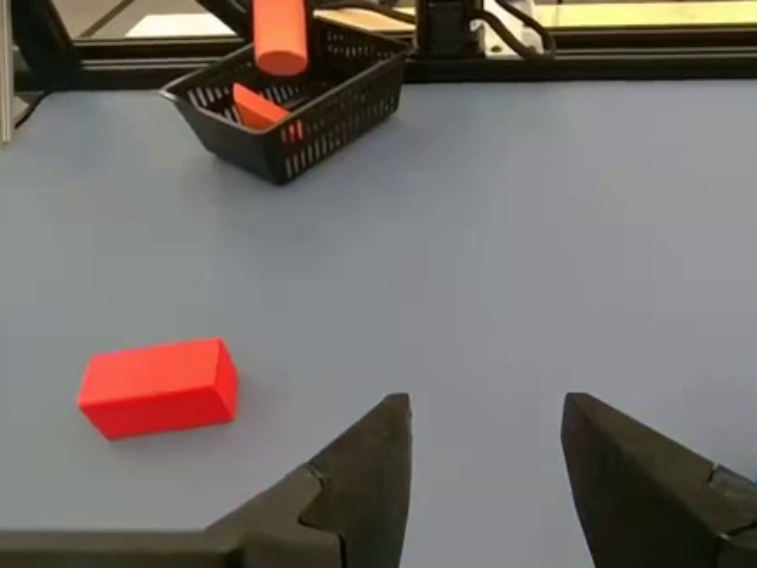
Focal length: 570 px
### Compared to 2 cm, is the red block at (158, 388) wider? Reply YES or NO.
YES

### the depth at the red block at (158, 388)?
24.5 cm

